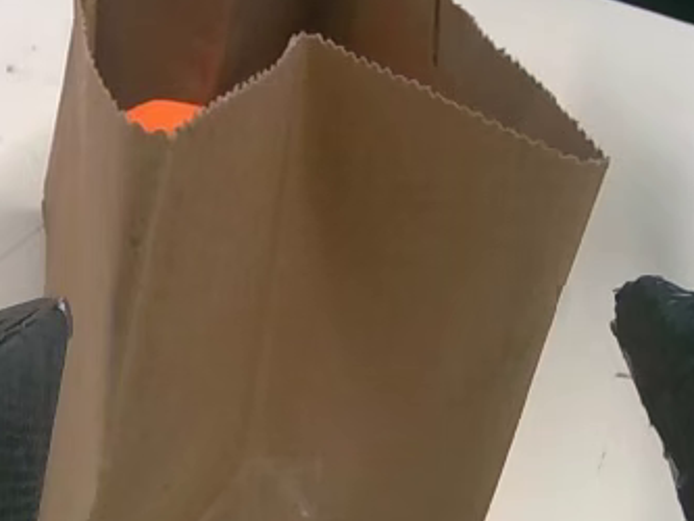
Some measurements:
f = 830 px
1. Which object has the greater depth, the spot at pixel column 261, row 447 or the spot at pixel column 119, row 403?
the spot at pixel column 261, row 447
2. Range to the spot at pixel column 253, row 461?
17.0 centimeters
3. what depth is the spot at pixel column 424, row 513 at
17.1 centimeters
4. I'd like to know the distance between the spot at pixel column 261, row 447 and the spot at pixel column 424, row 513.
3.6 centimeters
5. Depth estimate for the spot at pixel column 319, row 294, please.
15.0 centimeters
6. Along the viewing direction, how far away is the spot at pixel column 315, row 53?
13.1 centimeters
